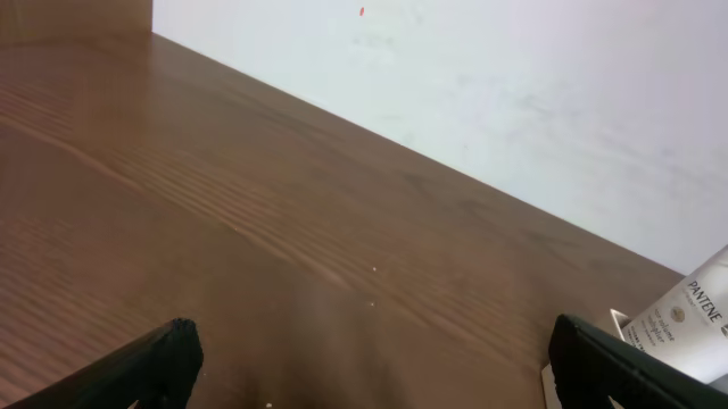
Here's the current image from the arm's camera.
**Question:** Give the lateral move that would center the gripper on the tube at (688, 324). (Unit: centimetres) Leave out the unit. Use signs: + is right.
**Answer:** 19.6

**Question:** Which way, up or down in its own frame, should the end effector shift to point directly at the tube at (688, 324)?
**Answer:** down

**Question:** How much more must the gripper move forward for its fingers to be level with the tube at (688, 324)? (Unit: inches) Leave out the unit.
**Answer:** 3.8

